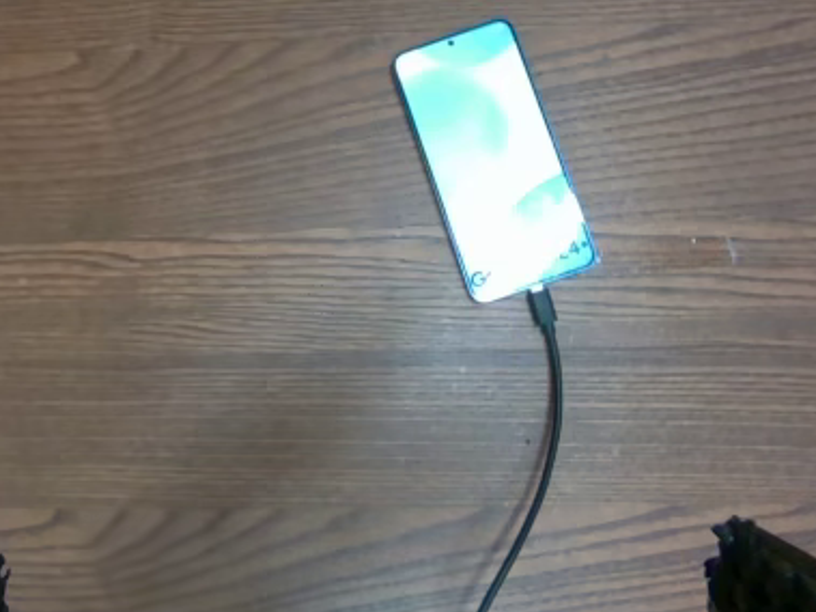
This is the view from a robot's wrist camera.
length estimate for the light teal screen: 16 cm
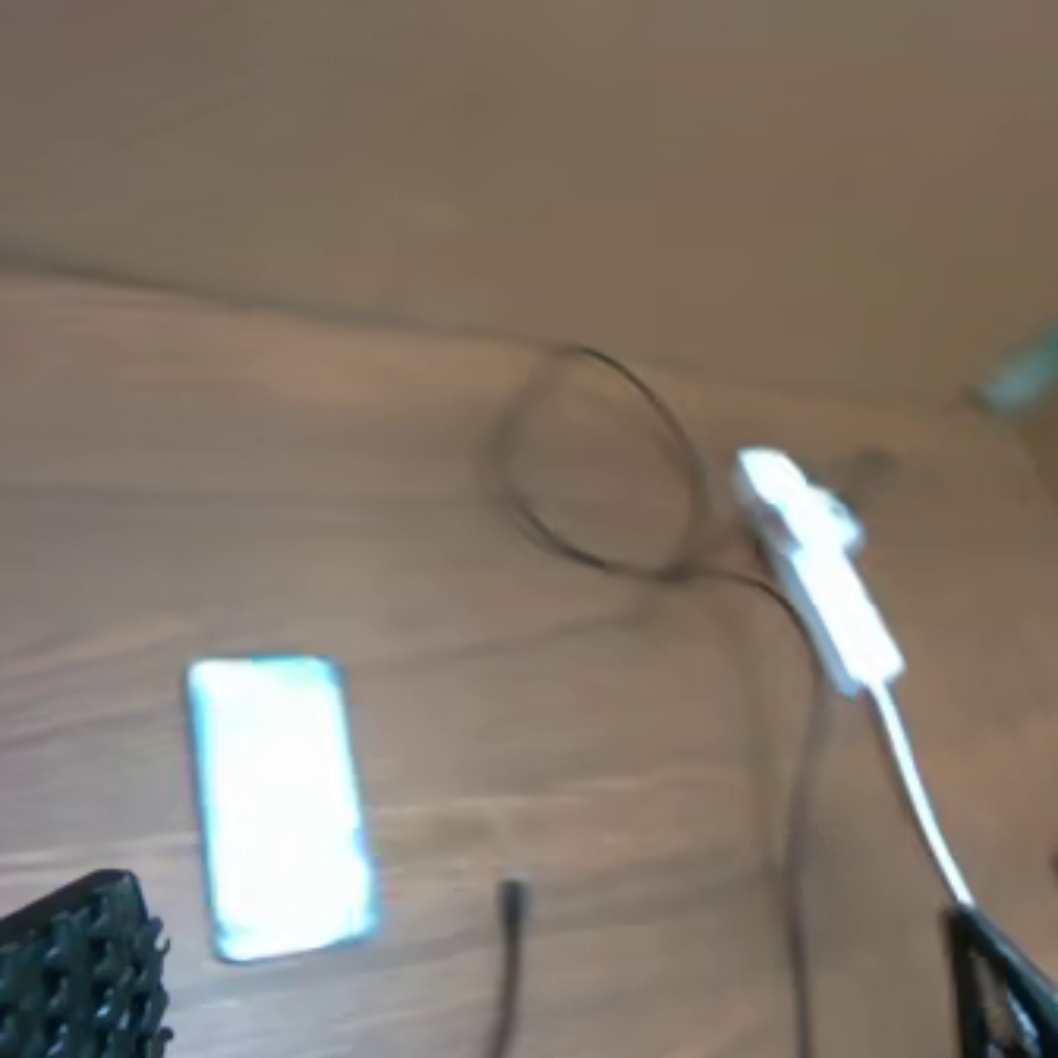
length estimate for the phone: 16 cm
